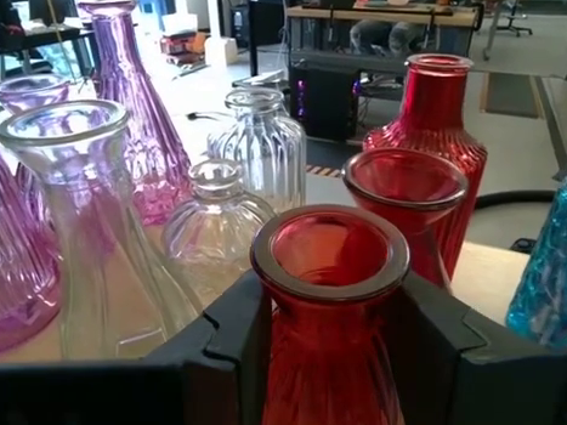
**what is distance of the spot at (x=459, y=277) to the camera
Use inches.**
9.4 in

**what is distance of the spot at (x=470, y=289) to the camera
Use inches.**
9.1 in

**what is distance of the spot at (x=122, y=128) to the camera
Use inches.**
4.8 in

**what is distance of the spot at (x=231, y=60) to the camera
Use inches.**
183.0 in

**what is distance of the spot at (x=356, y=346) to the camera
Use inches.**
3.6 in

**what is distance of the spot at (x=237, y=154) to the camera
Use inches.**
9.0 in

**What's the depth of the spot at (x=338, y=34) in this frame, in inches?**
115.8 in

